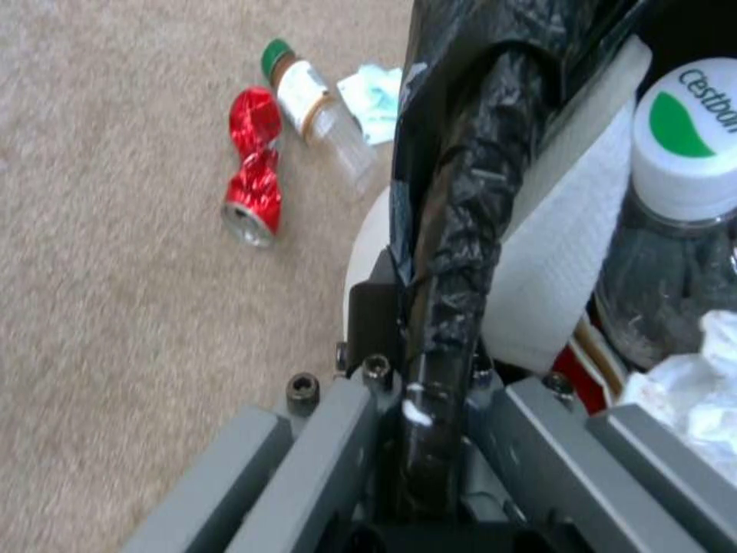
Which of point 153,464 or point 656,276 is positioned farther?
point 153,464

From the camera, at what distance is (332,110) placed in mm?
422

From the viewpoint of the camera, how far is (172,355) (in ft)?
1.055

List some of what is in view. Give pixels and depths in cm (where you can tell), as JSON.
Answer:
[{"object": "green cap", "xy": [275, 56], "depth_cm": 43.5}, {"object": "crushed red can", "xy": [253, 173], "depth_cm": 35.6}, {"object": "pale blue face mask", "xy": [377, 95], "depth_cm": 51.1}, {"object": "white cap", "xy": [683, 145]}]

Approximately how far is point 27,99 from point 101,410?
24.6 centimetres

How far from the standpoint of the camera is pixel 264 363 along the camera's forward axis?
348 millimetres

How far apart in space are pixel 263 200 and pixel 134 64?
0.216 meters

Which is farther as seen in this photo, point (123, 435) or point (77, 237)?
point (77, 237)

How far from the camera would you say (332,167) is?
461mm

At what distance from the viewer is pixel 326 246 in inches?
16.44

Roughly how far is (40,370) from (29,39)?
0.271m

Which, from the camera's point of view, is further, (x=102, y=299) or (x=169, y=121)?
(x=169, y=121)

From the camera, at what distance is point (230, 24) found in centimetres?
49.0

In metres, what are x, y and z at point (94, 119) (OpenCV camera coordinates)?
(-0.275, -0.117, 0.374)

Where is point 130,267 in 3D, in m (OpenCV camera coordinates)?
(-0.213, -0.005, 0.335)

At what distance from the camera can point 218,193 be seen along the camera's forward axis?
15.50 inches

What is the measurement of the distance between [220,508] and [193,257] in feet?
1.080

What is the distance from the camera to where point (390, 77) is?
0.531m
